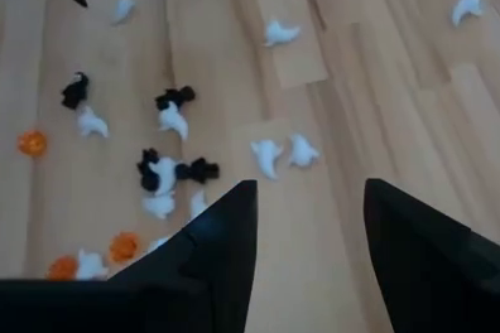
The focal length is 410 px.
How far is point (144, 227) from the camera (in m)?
0.322
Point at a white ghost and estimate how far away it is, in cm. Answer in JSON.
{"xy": [267, 150], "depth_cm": 33.2}
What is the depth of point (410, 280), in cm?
7.8
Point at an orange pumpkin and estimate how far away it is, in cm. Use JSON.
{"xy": [32, 143], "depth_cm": 36.5}
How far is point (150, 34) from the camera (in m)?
0.407
